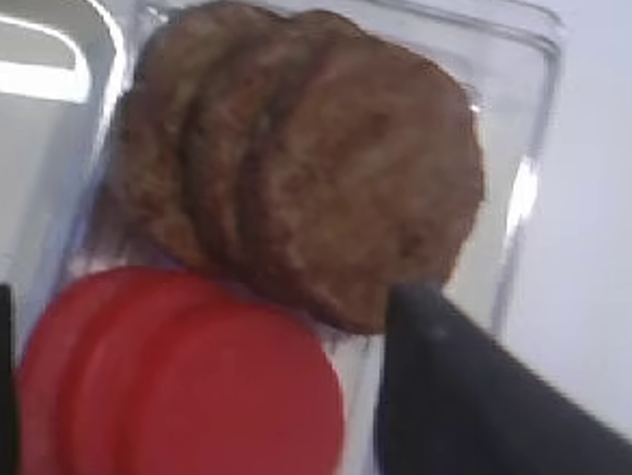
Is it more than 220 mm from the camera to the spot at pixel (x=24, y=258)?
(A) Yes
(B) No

A

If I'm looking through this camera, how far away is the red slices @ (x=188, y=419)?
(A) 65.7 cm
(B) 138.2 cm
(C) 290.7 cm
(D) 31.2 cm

D

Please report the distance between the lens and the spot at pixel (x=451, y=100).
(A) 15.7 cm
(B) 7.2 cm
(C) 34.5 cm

C

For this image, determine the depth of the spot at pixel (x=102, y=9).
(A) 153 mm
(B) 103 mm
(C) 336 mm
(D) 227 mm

C

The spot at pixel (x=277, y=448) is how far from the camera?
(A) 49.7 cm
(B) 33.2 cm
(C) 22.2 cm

B

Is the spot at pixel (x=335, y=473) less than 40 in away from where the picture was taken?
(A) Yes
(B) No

A

